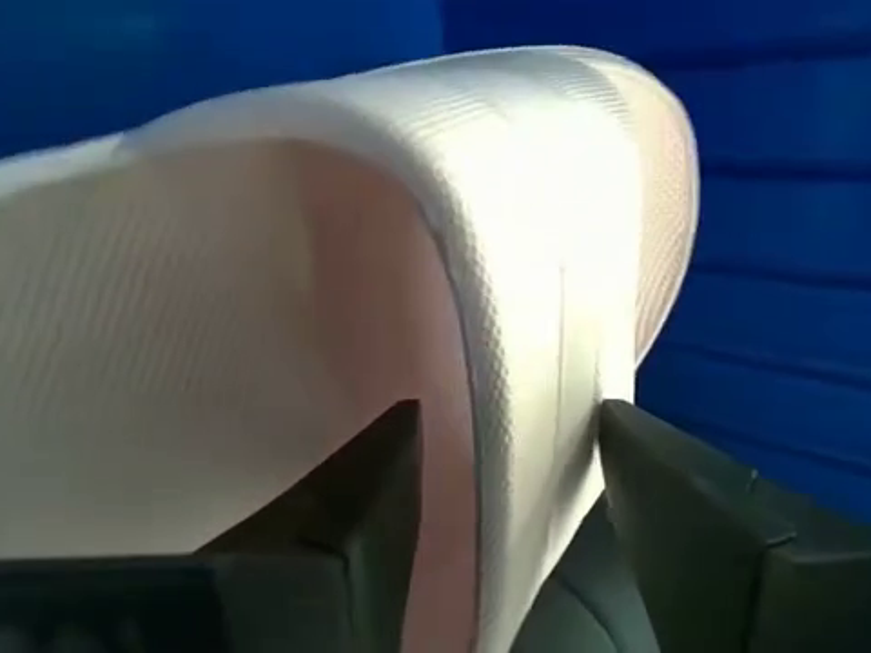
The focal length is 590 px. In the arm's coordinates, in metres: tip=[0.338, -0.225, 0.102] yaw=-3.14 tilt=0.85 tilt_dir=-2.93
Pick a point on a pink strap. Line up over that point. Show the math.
Pink strap: at (499, 291)
Going straight down, the gripper lands at: (527, 423)
Gap right in the picture ≈ -0.020 m
Gap up in the picture ≈ 0.028 m
Picture right, in the arm's axes = (cos(yaw), sin(yaw)) = (cos(-3.14), sin(-3.14)) = (-1.000, -0.002)
Picture up, in the arm's axes = (-sin(yaw), cos(yaw)) = (0.002, -1.000)
Move = gap right × picture right + gap up × picture up = -0.020 × (-1.000, -0.002) + 0.028 × (0.002, -1.000) = (0.020, -0.028) m
Target = tip + move = (0.338, -0.225) + (0.020, -0.028) = (0.358, -0.253) m
Distance to move = √(0.020² + (-0.028)²) = 0.034 m
Lined up before the move (within 0.02 m)? 0.034 ≥ 0.02, so no
